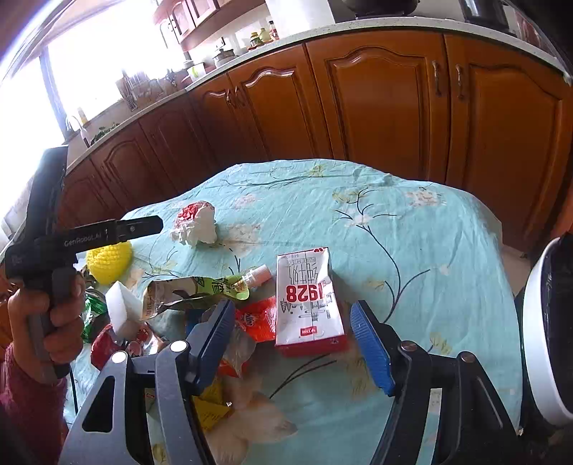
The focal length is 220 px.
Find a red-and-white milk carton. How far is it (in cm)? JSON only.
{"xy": [309, 323], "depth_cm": 14.3}
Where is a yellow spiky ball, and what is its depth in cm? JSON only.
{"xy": [108, 262], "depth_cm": 28.0}
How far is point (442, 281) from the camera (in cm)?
16.0
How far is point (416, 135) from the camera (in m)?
0.554
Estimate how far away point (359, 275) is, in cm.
19.4
